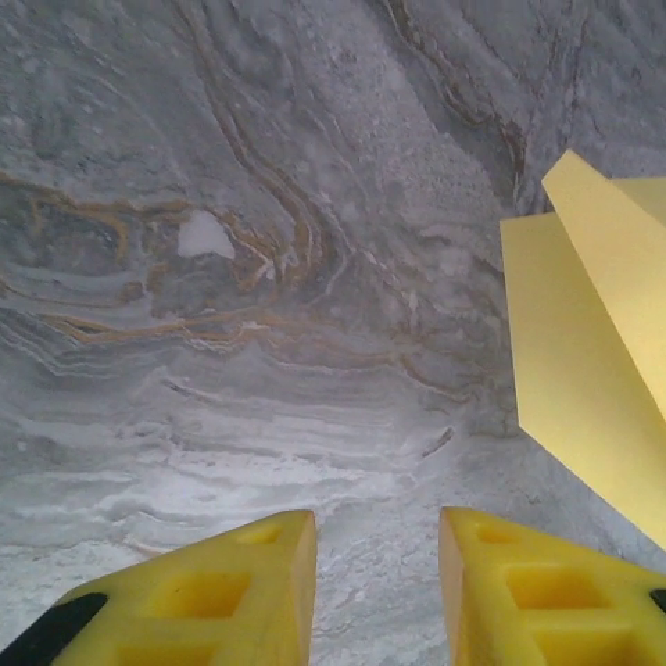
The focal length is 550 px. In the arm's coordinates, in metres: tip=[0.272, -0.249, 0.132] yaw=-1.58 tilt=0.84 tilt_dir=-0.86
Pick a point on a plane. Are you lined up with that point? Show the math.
Plane: pixel (638, 361)
Where the gripper would land if it went straight down: (152, 456)
Error right in the image ≈ 0.159 m
Error up in the image ≈ 0.031 m
Image right, in the arm's axes = (cos(yaw), sin(yaw)) = (cos(-1.58), sin(-1.58)) = (-0.009, -1.000)
Image up, in the arm's axes = (-sin(yaw), cos(yaw)) = (1.000, -0.009)
Move = error right × image right + error up × image up = 0.159 × (-0.009, -1.000) + 0.031 × (1.000, -0.009) = (0.030, -0.159) m
Goal = tip + move = (0.272, -0.249) + (0.030, -0.159) = (0.302, -0.408) m
Distance to move = √(0.030² + (-0.159)²) = 0.162 m
Lined up (within 0.02 m)? 0.162 ≥ 0.02, so no
